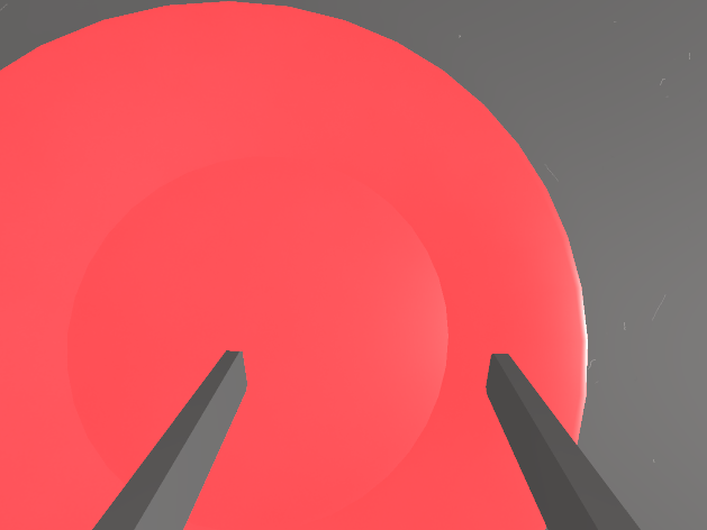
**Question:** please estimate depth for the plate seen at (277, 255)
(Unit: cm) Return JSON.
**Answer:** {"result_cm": 13.3}

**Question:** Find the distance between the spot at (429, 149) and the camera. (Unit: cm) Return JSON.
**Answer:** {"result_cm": 13.9}

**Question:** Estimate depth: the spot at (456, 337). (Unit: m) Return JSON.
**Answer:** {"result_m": 0.141}

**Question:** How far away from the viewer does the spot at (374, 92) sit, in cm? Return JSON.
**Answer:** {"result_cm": 13.5}

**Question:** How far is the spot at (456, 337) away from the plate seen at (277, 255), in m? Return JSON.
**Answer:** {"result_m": 0.081}

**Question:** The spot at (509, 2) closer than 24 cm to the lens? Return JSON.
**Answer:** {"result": true}

